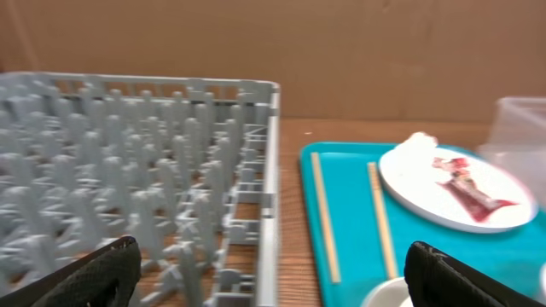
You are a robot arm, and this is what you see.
To hold on to the part of the teal tray at 505,255 with a single half-width crop, which side should I cut away, left or right?
Left
From the camera's own point of view, is the teal tray at 505,255 toward its right or left?
Right
If the image centre were the origin and the x-axis pointed left, would the grey dish rack at 135,162's x value be positive or negative?
Positive
Mirror this picture across its horizontal midline: is the grey dish rack at 135,162 now right or left of centre?
Left
